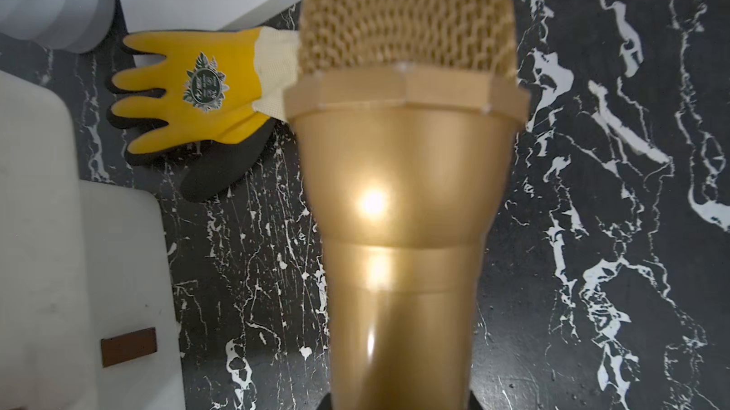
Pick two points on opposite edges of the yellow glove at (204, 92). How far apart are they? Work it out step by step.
True size ≈ 8.8 cm
Opposite edges: (202, 32), (206, 139)
Apparent size = sqrt((206 - 202)^2 + (139 - 32)^2) = 107 px
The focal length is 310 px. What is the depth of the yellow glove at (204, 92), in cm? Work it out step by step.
Depth = focal length * true size / apparent size = 310 * 8.8 / 107 = 25.5 cm
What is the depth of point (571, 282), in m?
0.221
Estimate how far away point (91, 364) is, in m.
0.134
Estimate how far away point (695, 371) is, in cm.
20.3
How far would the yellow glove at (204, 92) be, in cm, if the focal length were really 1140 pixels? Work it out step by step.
Depth = focal length * true size / apparent size = 1140 * 8.8 / 107 = 93.8 cm
